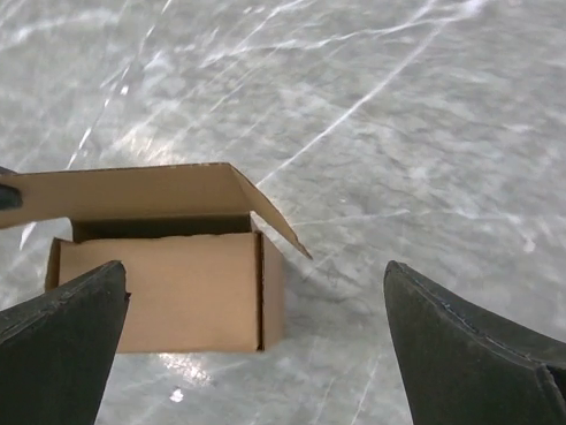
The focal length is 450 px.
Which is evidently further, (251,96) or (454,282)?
(251,96)

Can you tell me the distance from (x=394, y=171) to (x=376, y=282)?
0.267 feet

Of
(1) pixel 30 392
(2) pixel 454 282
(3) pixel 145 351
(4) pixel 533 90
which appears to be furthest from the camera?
(4) pixel 533 90

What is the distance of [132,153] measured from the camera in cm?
35.9

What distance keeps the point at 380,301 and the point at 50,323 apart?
0.817 ft

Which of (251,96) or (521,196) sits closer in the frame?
(521,196)

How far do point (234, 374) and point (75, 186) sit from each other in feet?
0.60

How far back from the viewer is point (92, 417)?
12.0 centimetres

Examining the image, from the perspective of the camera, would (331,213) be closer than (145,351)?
No

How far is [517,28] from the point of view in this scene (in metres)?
0.34

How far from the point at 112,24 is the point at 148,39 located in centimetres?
4.0

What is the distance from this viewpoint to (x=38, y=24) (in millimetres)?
398

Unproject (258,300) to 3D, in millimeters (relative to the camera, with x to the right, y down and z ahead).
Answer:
(-12, 43, 220)

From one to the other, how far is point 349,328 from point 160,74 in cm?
25.0

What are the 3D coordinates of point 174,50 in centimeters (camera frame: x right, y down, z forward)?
(-9.1, -13.5, 37.5)

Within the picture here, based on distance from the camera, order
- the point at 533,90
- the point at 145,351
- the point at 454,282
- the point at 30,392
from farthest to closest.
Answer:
the point at 533,90 → the point at 454,282 → the point at 145,351 → the point at 30,392

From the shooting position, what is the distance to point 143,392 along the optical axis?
1.046 ft

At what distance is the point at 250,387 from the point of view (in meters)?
0.31

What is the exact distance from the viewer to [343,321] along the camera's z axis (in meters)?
0.31

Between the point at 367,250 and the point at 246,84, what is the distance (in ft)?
0.53

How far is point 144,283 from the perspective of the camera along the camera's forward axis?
226mm

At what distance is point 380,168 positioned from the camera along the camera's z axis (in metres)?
0.33

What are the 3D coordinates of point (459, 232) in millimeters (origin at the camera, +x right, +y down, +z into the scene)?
(122, 14, 315)
